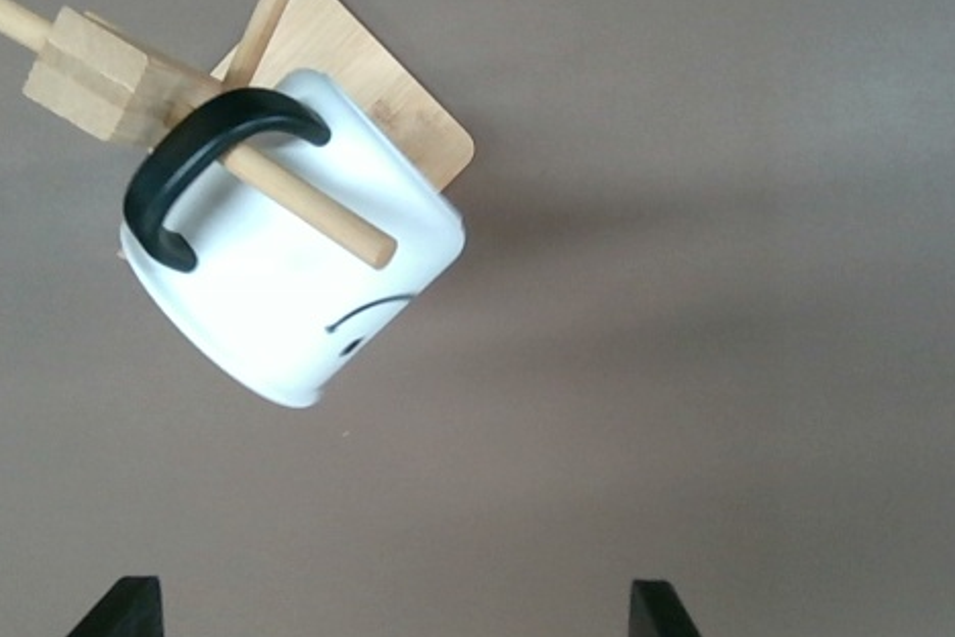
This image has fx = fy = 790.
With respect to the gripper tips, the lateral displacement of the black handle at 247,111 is 0.043 m left.
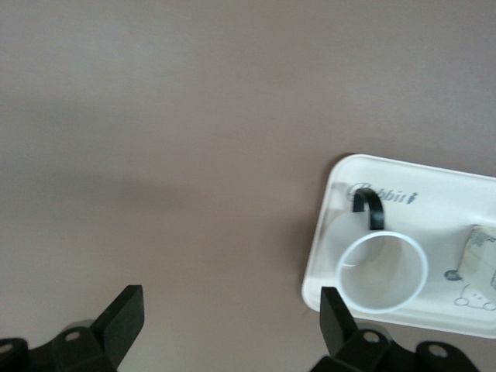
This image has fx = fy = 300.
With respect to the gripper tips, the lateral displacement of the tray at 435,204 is 0.242 m right.
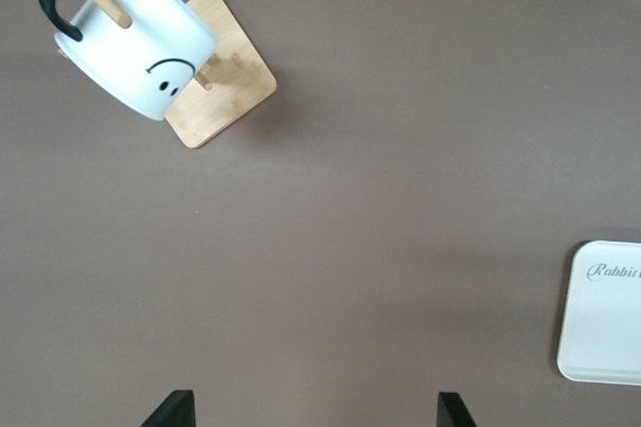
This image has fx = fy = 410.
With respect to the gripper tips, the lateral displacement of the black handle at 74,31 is 0.176 m left.
